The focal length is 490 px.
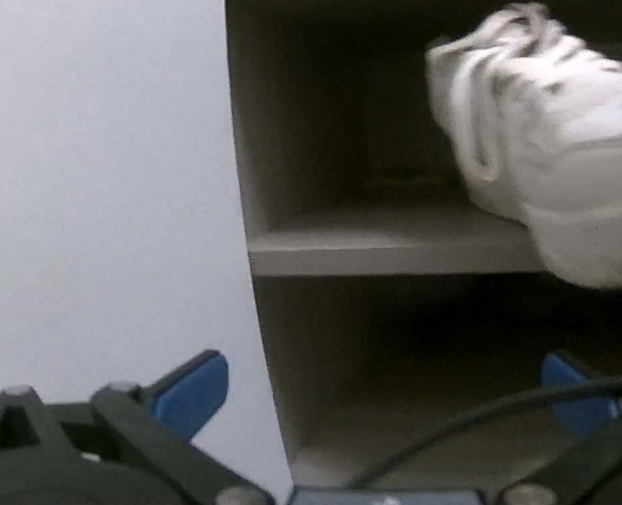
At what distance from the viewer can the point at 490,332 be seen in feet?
1.747

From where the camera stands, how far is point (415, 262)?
0.264m

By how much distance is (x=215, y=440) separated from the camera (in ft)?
0.800

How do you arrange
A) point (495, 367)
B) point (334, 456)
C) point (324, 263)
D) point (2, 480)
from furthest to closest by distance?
point (495, 367)
point (334, 456)
point (324, 263)
point (2, 480)

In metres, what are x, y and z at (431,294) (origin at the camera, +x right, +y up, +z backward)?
(0.140, -0.050, -0.568)

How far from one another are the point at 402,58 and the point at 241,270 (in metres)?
0.335

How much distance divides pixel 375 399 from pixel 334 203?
182mm

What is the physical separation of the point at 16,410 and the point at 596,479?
10.5 cm

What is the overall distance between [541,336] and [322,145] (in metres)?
0.315

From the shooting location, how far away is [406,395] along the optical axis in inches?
17.32

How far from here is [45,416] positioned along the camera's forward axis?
0.081 metres

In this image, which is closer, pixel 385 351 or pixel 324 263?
pixel 324 263

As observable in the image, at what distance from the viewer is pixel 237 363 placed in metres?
0.269

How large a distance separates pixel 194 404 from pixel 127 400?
2.8 cm

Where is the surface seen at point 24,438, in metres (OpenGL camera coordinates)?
(-0.060, -0.038, -0.085)

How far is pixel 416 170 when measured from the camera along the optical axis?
515 millimetres

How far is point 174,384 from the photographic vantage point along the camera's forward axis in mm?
111

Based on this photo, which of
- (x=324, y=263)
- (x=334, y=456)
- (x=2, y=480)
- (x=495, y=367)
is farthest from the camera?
(x=495, y=367)

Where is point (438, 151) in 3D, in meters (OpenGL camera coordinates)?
(0.133, 0.108, -0.503)

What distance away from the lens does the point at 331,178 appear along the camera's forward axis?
1.389 ft

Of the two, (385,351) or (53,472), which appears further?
(385,351)

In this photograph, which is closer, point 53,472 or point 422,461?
point 53,472

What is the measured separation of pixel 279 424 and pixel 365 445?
0.095m
